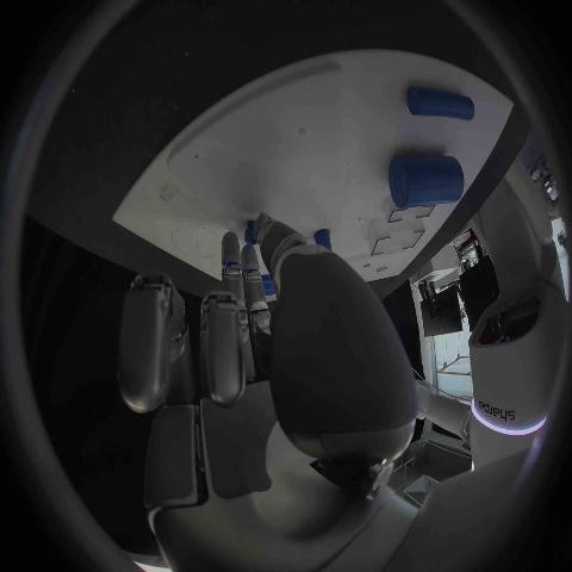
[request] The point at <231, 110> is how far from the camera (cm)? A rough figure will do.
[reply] 6 cm
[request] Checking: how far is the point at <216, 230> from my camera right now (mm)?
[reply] 160 mm
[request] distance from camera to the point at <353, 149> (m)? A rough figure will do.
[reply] 0.09 m
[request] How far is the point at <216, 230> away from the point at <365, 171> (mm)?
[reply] 150 mm
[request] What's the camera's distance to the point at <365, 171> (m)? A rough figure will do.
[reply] 0.10 m
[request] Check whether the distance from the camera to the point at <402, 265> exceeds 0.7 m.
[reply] No
